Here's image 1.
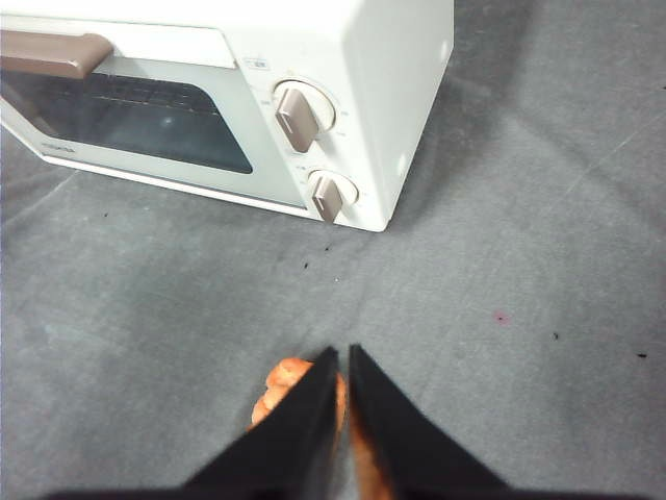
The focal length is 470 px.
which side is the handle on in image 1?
left
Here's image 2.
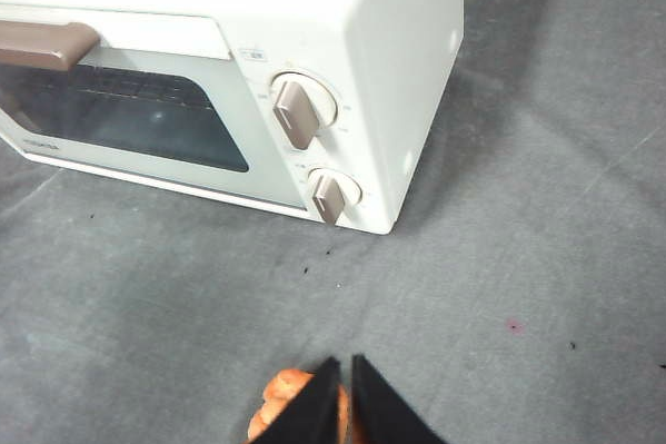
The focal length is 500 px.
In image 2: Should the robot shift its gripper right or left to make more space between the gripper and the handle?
right
